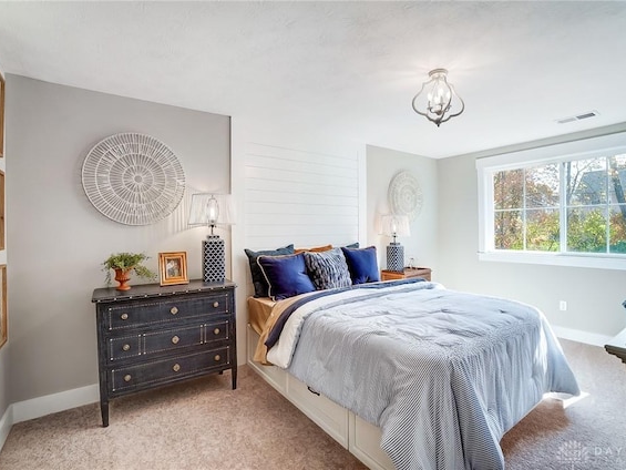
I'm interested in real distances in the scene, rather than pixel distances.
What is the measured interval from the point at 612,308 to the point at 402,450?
3.48 meters

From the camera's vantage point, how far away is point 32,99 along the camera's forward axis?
8.08 ft

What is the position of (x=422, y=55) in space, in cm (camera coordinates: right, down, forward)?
(68, -111, 211)

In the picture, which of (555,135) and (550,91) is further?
(555,135)

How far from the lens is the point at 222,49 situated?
2.06 metres

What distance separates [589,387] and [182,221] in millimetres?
3566

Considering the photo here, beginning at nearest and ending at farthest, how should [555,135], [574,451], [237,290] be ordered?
1. [574,451]
2. [237,290]
3. [555,135]

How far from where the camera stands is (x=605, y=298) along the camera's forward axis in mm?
3573

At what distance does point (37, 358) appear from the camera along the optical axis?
2.45 m

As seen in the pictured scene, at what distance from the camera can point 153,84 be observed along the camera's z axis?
2.56 meters

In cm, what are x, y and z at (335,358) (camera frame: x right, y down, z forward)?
(13, 71, 198)

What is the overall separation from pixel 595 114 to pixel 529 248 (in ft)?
5.76

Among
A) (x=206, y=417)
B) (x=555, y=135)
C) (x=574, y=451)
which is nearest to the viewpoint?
(x=574, y=451)

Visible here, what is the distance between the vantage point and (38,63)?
88.9 inches

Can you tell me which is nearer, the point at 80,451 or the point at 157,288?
the point at 80,451

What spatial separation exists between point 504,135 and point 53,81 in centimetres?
427

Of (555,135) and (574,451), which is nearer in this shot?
(574,451)

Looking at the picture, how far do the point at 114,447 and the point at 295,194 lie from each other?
2.52m

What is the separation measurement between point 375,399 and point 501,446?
0.92 metres

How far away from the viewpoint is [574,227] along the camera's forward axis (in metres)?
3.90

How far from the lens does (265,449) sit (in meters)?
2.01

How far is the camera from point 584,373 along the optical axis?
2.88 meters

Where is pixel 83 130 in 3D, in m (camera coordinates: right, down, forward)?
(-1.71, -0.78, 2.63)
